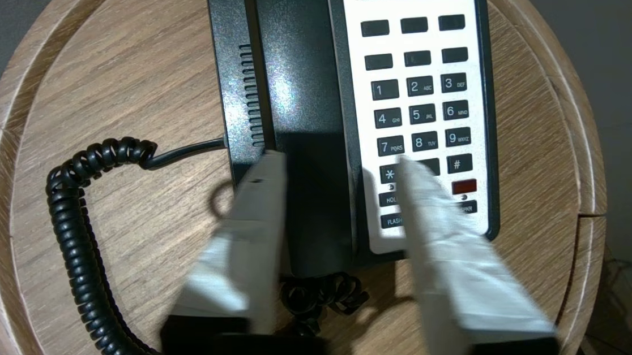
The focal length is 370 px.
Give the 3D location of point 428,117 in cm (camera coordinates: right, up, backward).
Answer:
(6.0, 3.2, -20.0)

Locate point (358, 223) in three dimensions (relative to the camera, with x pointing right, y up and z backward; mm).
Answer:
(23, -25, -200)

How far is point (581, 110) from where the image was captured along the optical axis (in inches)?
10.38

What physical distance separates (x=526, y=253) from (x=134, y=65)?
0.934 feet

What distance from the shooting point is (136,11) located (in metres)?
0.218

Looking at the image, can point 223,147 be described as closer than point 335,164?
No

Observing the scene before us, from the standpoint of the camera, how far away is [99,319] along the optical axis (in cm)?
19.4

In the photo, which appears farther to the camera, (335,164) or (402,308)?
(402,308)

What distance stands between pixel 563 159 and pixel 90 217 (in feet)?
1.033

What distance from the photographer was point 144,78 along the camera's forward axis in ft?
0.714

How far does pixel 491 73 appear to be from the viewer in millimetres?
205

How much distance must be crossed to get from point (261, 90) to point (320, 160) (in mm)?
40

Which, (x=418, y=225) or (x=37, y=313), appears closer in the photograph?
(x=418, y=225)

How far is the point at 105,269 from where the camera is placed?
0.688 ft

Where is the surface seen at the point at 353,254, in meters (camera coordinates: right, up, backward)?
(0.018, -0.038, -0.179)

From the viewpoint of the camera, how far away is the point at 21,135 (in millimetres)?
202

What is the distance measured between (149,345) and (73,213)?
8.9 centimetres

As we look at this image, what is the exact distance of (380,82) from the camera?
19.3 cm

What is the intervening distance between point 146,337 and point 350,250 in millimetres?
138

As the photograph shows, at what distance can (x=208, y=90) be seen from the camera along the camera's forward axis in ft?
0.735

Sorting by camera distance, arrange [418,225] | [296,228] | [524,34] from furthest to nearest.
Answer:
[524,34]
[296,228]
[418,225]

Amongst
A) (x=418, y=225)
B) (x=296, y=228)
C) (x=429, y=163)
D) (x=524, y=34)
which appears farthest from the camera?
(x=524, y=34)

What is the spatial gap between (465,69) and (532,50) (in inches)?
3.86
